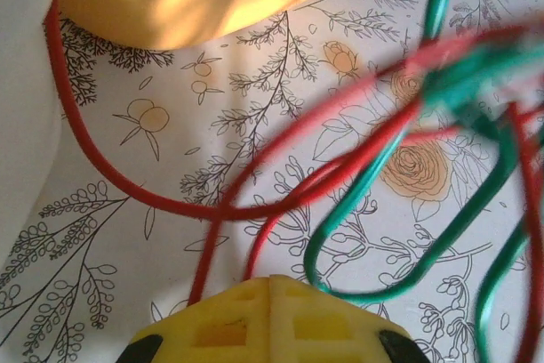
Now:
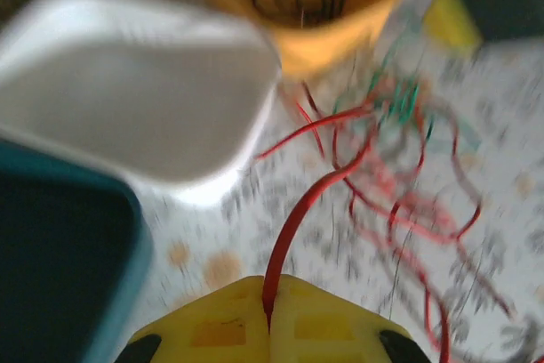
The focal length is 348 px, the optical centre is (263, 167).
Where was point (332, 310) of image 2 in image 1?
on the gripper
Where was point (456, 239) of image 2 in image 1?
out of view
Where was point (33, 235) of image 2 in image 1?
out of view
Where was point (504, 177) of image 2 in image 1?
out of view
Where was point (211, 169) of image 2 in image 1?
out of view
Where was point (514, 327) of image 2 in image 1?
out of view
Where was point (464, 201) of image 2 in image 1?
out of view
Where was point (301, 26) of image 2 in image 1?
out of view
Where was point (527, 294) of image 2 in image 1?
out of view
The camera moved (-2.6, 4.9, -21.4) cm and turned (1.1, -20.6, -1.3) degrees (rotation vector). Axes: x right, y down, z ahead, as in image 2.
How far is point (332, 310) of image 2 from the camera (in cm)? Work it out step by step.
Same point in image 1: it moves with the camera, so can't triangulate
Depth by eye ≈ 7.1 cm
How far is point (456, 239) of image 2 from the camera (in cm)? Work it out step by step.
Same point in image 1: out of view, so can't triangulate
Depth by eye ≈ 27.3 cm
